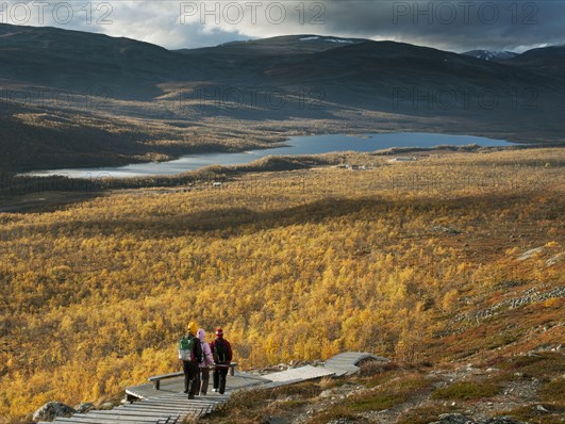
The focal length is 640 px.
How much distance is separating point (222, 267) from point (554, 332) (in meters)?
25.7

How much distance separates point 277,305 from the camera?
104ft

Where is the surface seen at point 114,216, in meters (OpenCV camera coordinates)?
(-17.10, 0.49, 65.17)

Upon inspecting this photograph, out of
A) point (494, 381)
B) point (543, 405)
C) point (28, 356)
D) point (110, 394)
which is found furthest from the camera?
point (28, 356)

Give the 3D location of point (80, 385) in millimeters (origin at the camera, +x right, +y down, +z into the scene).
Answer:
(-7227, 6182, 22909)

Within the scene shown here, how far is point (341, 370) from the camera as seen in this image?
18668 mm

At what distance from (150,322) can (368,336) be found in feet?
37.2

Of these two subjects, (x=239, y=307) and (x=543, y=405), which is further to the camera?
(x=239, y=307)

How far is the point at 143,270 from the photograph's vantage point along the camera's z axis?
43.1 m

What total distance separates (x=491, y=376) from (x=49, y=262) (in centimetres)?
3675

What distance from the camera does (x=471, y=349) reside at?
20547 mm

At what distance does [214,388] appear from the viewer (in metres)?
16.2

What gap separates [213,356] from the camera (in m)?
16.4

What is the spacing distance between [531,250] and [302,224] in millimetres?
24739

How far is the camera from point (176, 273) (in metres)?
41.9

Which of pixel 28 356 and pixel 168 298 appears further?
pixel 168 298

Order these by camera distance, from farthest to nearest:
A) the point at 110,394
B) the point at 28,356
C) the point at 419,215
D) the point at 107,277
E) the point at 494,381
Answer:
the point at 419,215, the point at 107,277, the point at 28,356, the point at 110,394, the point at 494,381

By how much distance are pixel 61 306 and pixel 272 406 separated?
79.9 ft

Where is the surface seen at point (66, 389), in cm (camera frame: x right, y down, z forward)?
(-759, 623, 2252)

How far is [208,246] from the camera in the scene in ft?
161

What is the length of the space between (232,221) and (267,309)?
95.4 ft

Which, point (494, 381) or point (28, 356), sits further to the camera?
point (28, 356)

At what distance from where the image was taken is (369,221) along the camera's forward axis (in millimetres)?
54325
